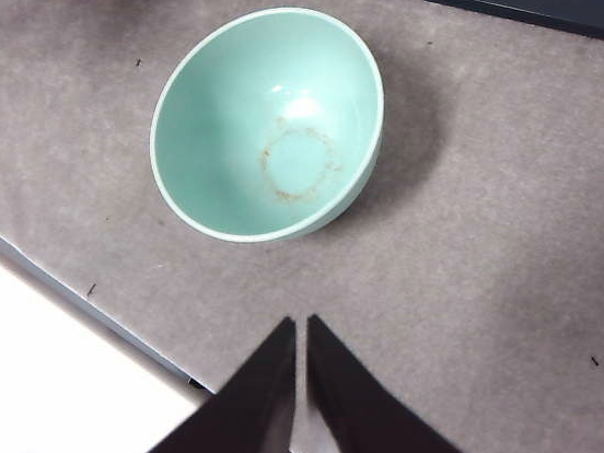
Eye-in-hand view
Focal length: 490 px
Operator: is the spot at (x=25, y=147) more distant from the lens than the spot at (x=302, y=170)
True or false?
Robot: true
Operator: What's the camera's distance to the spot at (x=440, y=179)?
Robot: roughly 25.6 cm
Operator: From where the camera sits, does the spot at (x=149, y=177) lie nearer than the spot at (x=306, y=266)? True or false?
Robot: false
